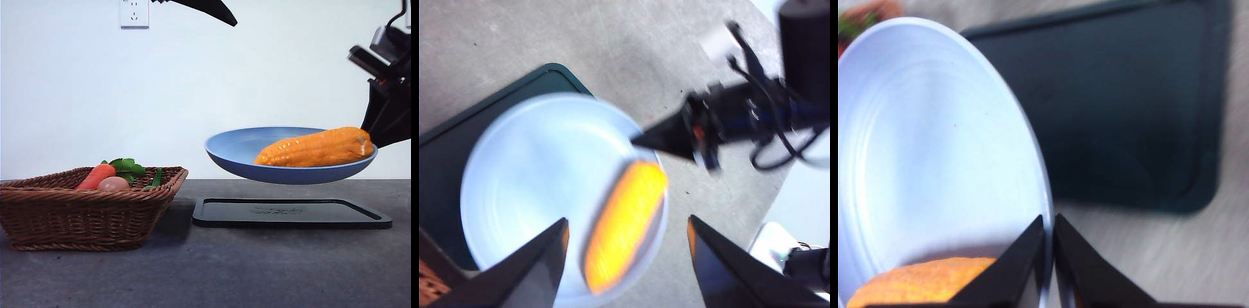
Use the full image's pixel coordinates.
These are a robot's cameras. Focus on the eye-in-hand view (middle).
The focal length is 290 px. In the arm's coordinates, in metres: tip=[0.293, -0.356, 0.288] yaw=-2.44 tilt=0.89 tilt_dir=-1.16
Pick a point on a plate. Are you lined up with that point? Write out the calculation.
Plate: pixel (535, 186)
Going straight down, the gripper lands at: (559, 277)
Offset right in the image ≈ -0.041 m
Offset up in the image ≈ 0.085 m
Image right, in the arm's axes = (cos(yaw), sin(yaw)) = (cos(-2.44), sin(-2.44)) = (-0.764, -0.645)
Image up, in the arm's axes = (-sin(yaw), cos(yaw)) = (0.645, -0.764)
Move = offset right × image right + offset up × image up = -0.041 × (-0.764, -0.645) + 0.085 × (0.645, -0.764) = (0.086, -0.038) m
New position = tip + move = (0.293, -0.356) + (0.086, -0.038) = (0.379, -0.394) m
Distance to move = √(0.086² + (-0.038)²) = 0.094 m
Lined up (within 0.02 m)? 0.094 ≥ 0.02, so no
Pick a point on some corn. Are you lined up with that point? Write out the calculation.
Corn: pixel (624, 225)
Going straight down, the gripper lands at: (559, 277)
Offset right in the image ≈ 0.054 m
Offset up in the image ≈ 0.046 m
Image right, in the arm's axes = (cos(yaw), sin(yaw)) = (cos(-2.44), sin(-2.44)) = (-0.764, -0.645)
Image up, in the arm's axes = (-sin(yaw), cos(yaw)) = (0.645, -0.764)
Move = offset right × image right + offset up × image up = 0.054 × (-0.764, -0.645) + 0.046 × (0.645, -0.764) = (-0.012, -0.070) m
New position = tip + move = (0.293, -0.356) + (-0.012, -0.070) = (0.281, -0.426) m
Distance to move = √((-0.012)² + (-0.070)²) = 0.071 m
Lined up (within 0.02 m)? 0.071 ≥ 0.02, so no
